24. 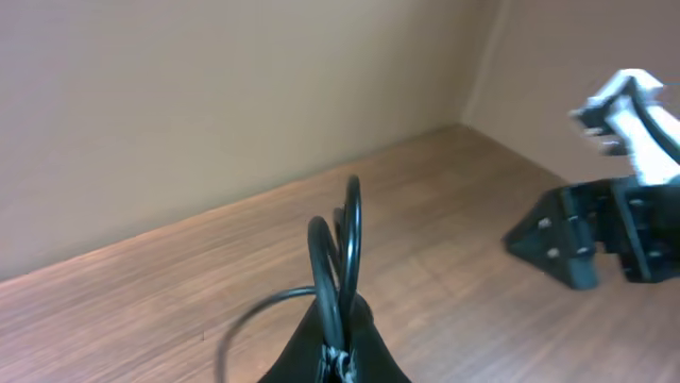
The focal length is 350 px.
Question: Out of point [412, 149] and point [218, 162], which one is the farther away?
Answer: Looks like point [412, 149].

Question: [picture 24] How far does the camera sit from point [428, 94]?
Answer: Maybe 85.3 centimeters.

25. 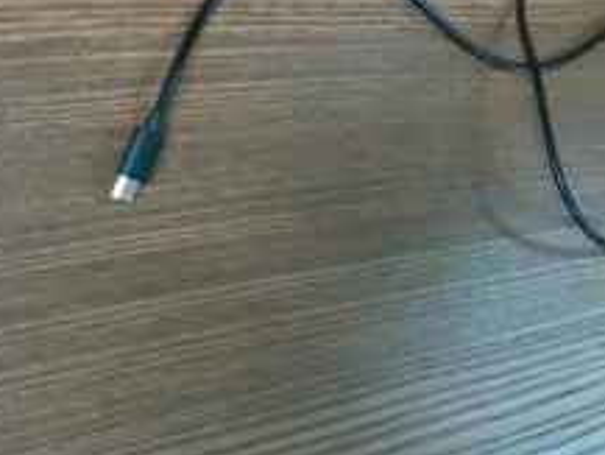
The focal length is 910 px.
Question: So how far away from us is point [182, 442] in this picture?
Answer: Depth: 29.2 centimeters.

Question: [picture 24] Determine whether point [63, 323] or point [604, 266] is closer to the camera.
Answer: The nearer one is point [63, 323].

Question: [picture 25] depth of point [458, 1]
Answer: The depth is 33.3 centimeters.

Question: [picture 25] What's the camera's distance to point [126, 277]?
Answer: The depth is 28.5 centimeters.

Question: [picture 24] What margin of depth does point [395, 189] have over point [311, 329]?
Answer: 66.5 centimeters behind.

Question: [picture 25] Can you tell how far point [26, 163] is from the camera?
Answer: Around 27.3 centimeters.

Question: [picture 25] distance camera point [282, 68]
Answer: Somewhere near 30.4 centimeters.

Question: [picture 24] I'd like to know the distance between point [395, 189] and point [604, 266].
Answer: About 40.2 centimeters apart.

